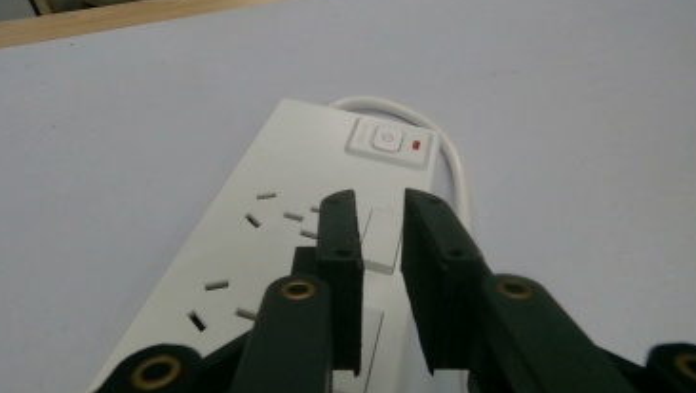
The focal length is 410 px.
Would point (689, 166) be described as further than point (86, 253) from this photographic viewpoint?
Yes

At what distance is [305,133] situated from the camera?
0.199 meters

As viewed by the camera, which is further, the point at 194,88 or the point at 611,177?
the point at 194,88

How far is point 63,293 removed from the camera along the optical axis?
0.159 metres

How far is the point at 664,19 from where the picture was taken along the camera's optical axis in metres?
0.388

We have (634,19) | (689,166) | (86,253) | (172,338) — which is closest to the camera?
(172,338)

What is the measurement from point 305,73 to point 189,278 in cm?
18.4

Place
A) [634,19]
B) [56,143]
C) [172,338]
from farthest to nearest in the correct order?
[634,19], [56,143], [172,338]

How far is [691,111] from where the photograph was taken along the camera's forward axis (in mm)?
284

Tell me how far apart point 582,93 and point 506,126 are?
0.255ft

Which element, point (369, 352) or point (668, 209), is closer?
point (369, 352)

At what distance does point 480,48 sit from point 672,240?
0.627 feet

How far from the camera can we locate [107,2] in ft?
4.933

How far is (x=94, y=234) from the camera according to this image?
179mm

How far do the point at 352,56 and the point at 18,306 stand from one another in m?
0.246

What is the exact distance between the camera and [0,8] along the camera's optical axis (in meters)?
1.079

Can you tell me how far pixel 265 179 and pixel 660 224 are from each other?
0.641ft

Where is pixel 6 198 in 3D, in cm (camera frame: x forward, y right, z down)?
(18.9, -16.1, 0.1)

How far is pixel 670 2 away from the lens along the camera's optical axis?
41.9cm

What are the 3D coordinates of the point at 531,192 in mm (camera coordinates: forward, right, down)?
(218, 96, -2)

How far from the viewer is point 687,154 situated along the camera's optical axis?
0.250 m

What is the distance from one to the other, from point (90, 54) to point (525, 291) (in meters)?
0.318

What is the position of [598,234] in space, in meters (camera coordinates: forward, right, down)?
(0.202, 0.121, 0.018)
